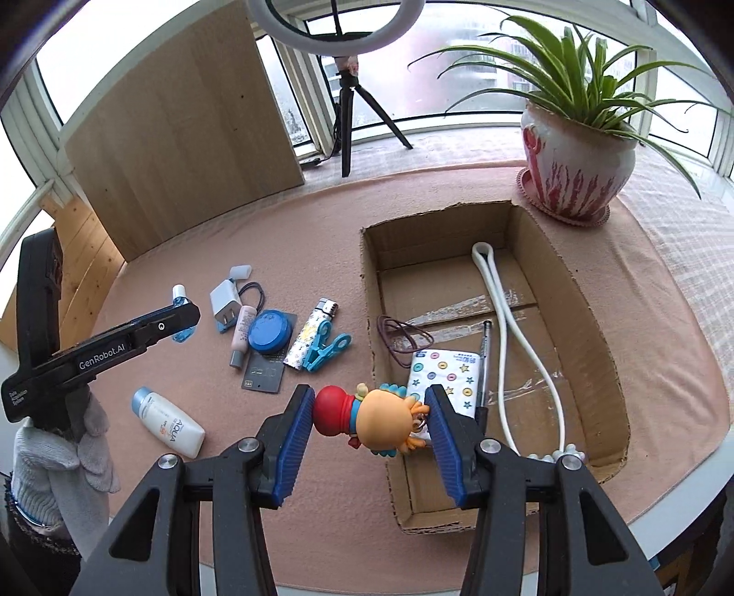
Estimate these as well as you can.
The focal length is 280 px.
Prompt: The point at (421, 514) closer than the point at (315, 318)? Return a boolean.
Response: True

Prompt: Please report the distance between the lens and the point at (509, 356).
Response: 23 centimeters.

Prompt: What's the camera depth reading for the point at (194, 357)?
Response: The depth is 31 centimeters.

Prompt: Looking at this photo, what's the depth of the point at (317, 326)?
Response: It's about 28 centimeters away.

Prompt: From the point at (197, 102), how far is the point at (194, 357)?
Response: Best guess: 44 centimeters.

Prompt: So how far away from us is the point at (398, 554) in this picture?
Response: Depth: 16 centimeters.

